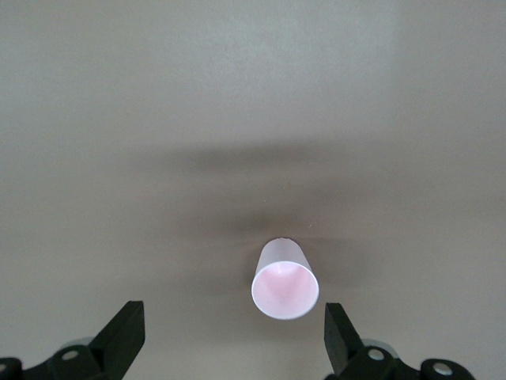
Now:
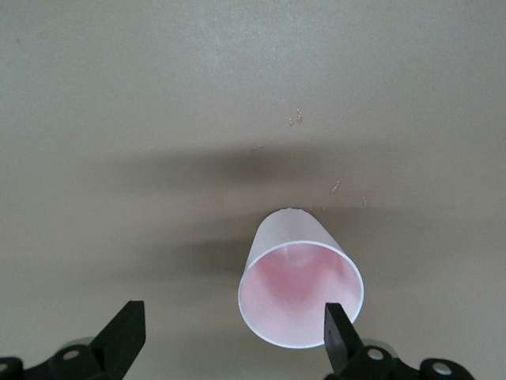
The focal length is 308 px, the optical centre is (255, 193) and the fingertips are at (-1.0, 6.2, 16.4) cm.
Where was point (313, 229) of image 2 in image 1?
[293, 255]
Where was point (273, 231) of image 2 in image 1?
[271, 254]
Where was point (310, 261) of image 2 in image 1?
[293, 272]
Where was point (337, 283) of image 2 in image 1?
[305, 289]
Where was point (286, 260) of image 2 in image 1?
[278, 271]
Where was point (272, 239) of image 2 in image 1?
[270, 259]
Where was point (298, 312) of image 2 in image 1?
[285, 301]
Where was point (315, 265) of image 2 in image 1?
[295, 276]
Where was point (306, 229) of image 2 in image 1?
[289, 255]
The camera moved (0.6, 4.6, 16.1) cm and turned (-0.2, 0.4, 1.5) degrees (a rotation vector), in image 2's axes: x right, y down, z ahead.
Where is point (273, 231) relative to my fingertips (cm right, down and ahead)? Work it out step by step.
In image 1: (271, 254)
Lens distortion: small, but there's too little parallax to triangulate reliably
Depth by eye ≈ 20.3 cm
Right of the camera = (x - centre x) * depth / focal length = (273 - 255) * 20.3 / 308 = 1.2 cm
Down from the camera = (y - centre y) * depth / focal length = (231 - 193) * 20.3 / 308 = 2.5 cm
Offset = (right, down, depth) - fingertips = (1.2, 2.5, 20.3) - (-1.0, 6.2, 16.4) = (2.2, -3.7, 3.9) cm
Would closing now pinch that exact spot? no
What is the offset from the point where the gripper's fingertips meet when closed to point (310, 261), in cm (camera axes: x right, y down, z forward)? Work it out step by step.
In image 1: (293, 272)
Lens distortion: small
With the camera's turn undone = (293, 272) rotated by (0.2, -0.4, -1.5) degrees = (293, 270)
Shift in x = 293 - 310 = -17 px
Pixels from centre = 293 - 255 = 38 px
Depth = (focal length * move right - pixels from centre * move ahead) / shift = (308 * 0.6 - 38 * 16.1) / (-17) = (184.8 - 611.8) / (-17) = -427 / (-17) = 25.1 cm
Right of the camera = (x - centre x) * depth / focal length = (310 - 255) * 25.1 / 308 = 4.5 cm
Down from the camera = (y - centre y) * depth / focal length = (261 - 193) * 25.1 / 308 = 5.5 cm
Offset = (right, down, depth) - fingertips = (4.5, 5.5, 25.1) - (-1.0, 6.2, 16.4) = (5.5, -0.7, 8.7) cm
Would closing now pinch that exact spot? no
